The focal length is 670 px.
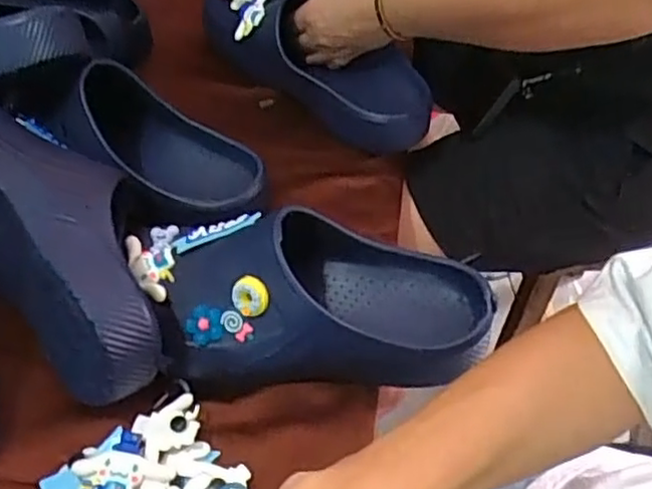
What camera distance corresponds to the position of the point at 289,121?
66.3 cm

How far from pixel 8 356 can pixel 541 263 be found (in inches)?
19.10

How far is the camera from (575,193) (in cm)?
61.2

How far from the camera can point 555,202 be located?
0.62m

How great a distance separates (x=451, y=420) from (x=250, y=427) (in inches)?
6.92

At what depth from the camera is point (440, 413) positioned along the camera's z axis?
1.006 feet

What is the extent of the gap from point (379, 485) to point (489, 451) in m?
0.06

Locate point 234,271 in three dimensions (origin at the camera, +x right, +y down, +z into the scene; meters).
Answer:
(-0.059, 0.017, 0.428)

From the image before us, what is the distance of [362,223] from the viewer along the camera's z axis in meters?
0.56

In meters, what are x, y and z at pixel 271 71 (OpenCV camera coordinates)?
(-0.056, -0.178, 0.682)

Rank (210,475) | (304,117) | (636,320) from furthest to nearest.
(304,117)
(210,475)
(636,320)

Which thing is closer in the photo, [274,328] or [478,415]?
[478,415]

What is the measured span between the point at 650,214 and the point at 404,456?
1.445 ft

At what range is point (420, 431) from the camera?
0.30m

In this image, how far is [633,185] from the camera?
23.62 inches

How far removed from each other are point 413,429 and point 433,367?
13.9cm

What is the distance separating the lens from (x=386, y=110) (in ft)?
1.93

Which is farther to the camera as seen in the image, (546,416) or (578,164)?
(578,164)

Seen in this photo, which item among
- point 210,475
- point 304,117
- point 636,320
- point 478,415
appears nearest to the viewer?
point 478,415

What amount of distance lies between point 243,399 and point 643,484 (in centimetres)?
29.2

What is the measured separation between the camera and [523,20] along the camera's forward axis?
485 millimetres

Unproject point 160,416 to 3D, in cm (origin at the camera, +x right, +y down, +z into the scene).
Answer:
(-10.7, 11.1, 43.4)

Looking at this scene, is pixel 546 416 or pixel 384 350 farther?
pixel 384 350
